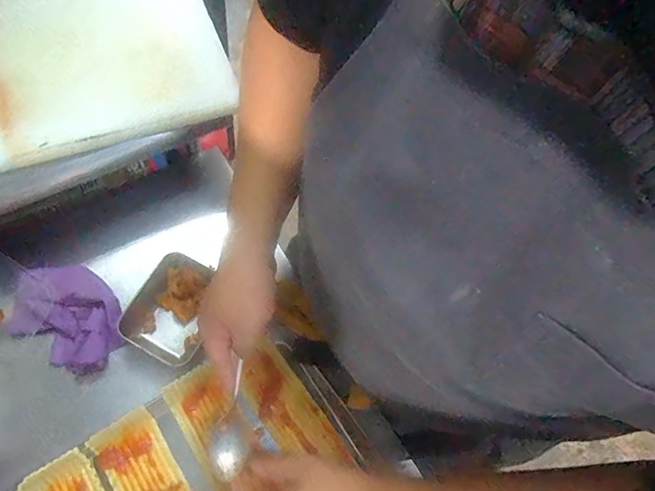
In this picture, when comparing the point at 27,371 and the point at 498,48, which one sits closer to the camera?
the point at 498,48

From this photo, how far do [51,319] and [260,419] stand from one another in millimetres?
300

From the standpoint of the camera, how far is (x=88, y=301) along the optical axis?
55.1 centimetres

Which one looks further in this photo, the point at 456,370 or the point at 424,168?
the point at 456,370

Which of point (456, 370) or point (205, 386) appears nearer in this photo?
point (456, 370)

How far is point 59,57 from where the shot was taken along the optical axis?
0.568m

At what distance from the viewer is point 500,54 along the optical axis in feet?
0.710

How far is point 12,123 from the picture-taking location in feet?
1.715

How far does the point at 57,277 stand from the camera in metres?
0.559

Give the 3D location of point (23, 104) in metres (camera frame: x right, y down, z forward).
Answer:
(-0.389, -0.181, 0.539)

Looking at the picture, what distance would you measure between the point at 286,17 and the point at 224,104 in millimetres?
232

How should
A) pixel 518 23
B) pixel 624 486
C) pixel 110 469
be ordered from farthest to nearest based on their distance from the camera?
pixel 110 469
pixel 624 486
pixel 518 23

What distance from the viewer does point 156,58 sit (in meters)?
0.600

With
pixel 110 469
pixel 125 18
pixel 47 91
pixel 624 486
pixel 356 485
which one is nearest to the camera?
pixel 624 486

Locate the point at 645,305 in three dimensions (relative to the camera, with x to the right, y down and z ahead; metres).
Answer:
(0.116, 0.023, 0.186)

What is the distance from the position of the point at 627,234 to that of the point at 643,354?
4.9 centimetres

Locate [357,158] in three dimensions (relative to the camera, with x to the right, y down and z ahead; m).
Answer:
(0.016, -0.052, 0.285)

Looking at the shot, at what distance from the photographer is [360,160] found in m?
0.284

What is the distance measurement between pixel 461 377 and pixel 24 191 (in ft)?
1.704

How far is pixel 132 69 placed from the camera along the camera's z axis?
0.592m

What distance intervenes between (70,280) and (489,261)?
1.738ft

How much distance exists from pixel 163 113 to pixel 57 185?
0.525ft

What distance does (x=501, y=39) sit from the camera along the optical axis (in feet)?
0.703
